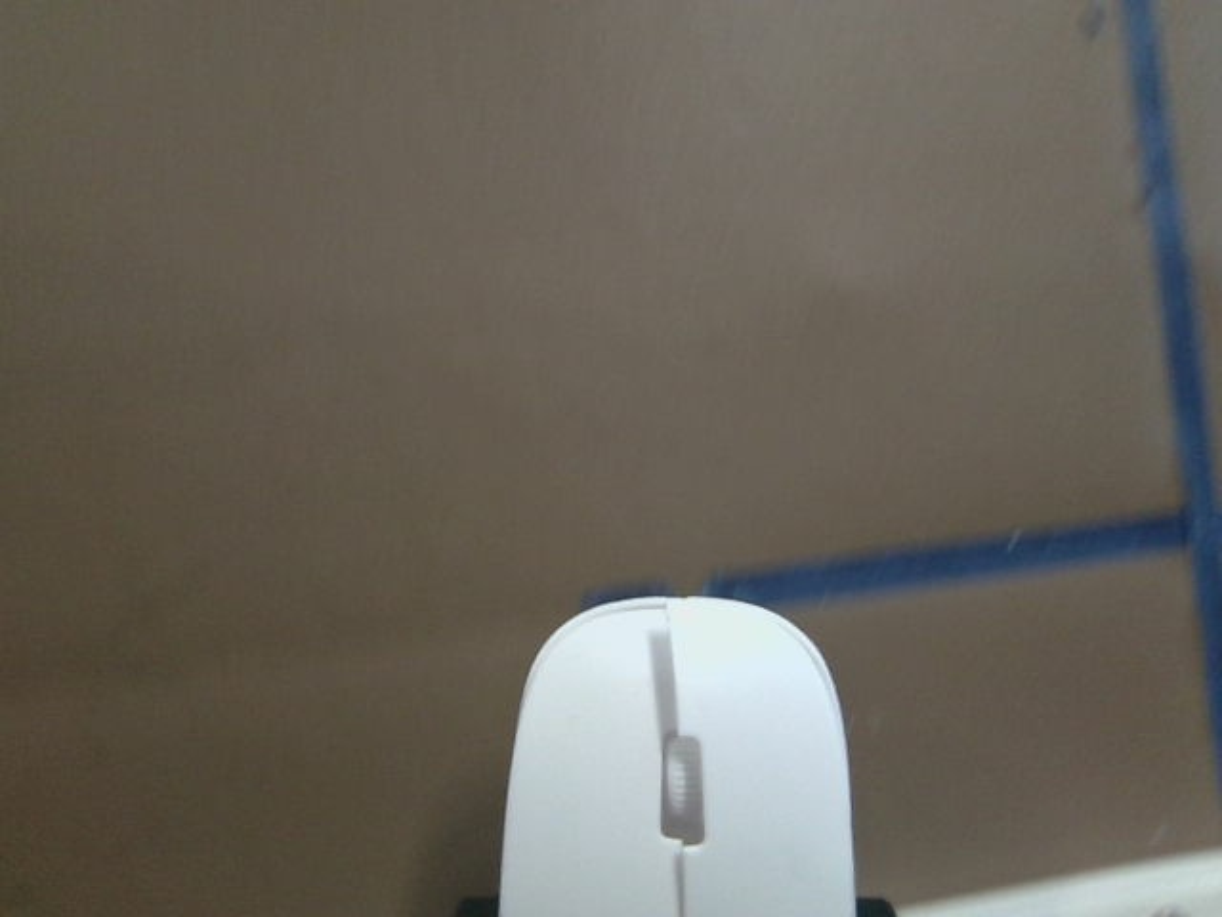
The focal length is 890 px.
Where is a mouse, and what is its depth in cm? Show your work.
Position in the image: (617, 746)
Opposite edges: (512, 756), (846, 756)
Size in the image = 846 − 512 = 334 px
Real size ≈ 5.4 cm
Distance = focal length × real size / size in the image = 890 × 5.4 / 334 = 14.4 cm
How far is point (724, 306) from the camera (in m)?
0.220
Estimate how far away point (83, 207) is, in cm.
20.8
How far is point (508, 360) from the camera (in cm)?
21.5
